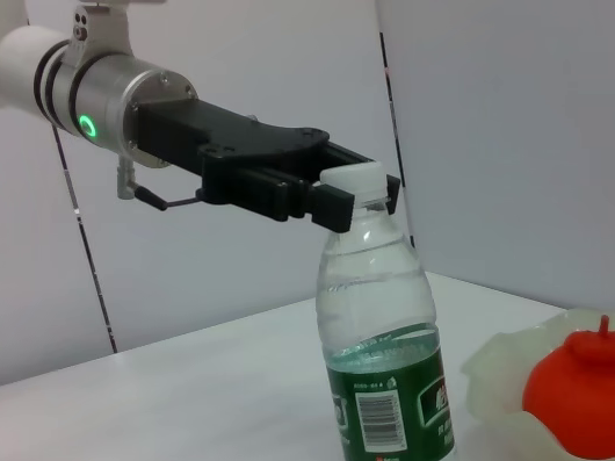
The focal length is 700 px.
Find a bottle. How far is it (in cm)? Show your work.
Position in the image: (374, 296)
Edge pixels: (323, 350), (438, 333)
Size in the image = sqrt((438 - 323)^2 + (350 - 333)^2) = 116 px
True size ≈ 6.3 cm
Depth = focal length * true size / size in the image = 700 * 6.3 / 116 = 38.0 cm
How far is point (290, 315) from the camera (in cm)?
88.2
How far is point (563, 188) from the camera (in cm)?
68.9
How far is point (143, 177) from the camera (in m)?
0.863
